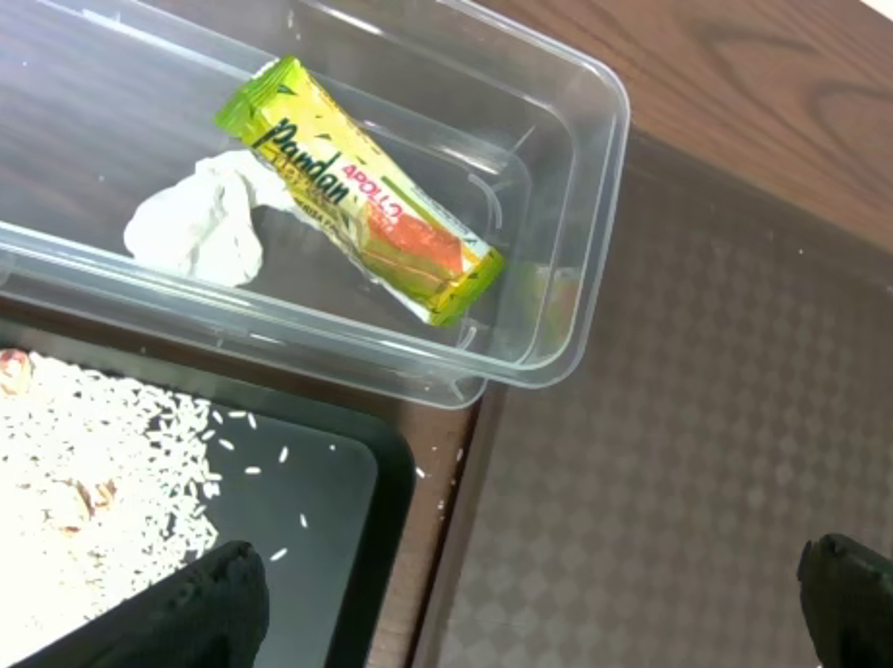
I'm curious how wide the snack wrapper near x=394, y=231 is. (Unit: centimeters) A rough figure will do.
4 cm

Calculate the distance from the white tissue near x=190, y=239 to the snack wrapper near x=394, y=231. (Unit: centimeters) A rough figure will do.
9 cm

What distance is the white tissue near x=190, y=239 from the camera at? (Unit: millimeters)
246 mm

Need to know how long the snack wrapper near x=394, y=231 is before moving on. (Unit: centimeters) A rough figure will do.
13 cm

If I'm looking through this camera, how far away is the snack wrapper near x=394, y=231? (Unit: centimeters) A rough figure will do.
30 cm

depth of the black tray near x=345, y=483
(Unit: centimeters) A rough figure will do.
29 cm

